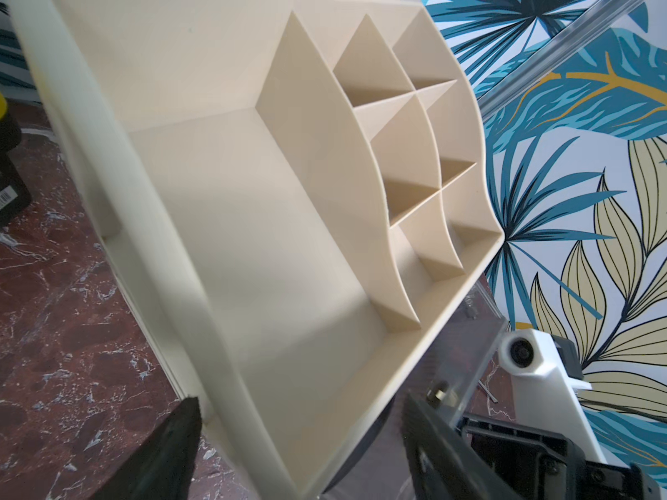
<question>how far do my fingers have to go to hit the beige organizer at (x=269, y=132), each way
Measure in cm. Round it. Positive means right and down and forward.</question>
<answer>(-2, -7, 12)</answer>
